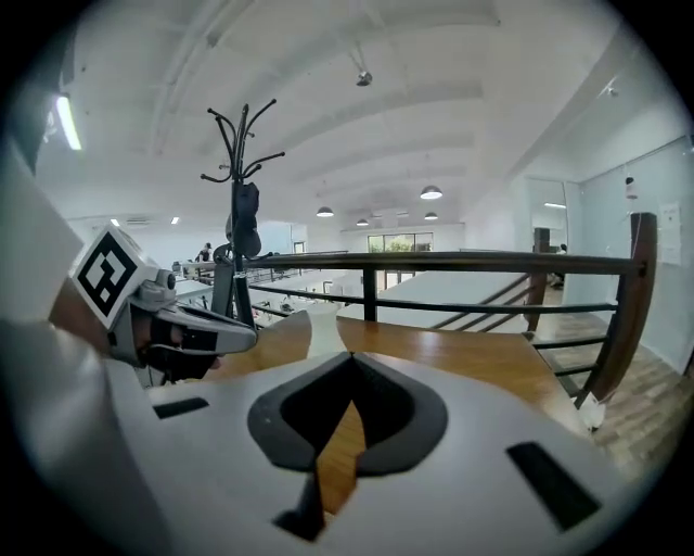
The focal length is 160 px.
(1) What's the camera's distance to pixel <322, 139>? Tell me briefly.
Solution: 3.01 meters.
(2) Identify the one closer to the camera: pixel <369, 161> or pixel <299, 146>. Tell me briefly.
Solution: Pixel <299, 146>, I think.
(3) What depth does the camera see pixel <489, 287> at? Answer in a sentence.
Solution: It's 1.59 meters away.
(4) Give the depth of pixel <440, 276> relative to the camera. Tell me briefly.
Solution: Approximately 1.88 meters.
(5) Tell me the distance from the viewpoint to pixel <460, 136>. Answer in a sentence.
Solution: I'd say 2.47 meters.
(6) At what distance from the camera does pixel <239, 302> appear? Answer in a sentence.
Solution: I'd say 0.57 meters.
(7) how far away is pixel <322, 139> from pixel <489, 287>
Answer in a sentence.
Solution: It's about 4.14 meters.
(8) how far apart pixel <460, 136> and pixel <440, 276>
Tell me briefly.
Solution: Roughly 3.26 meters in a straight line.
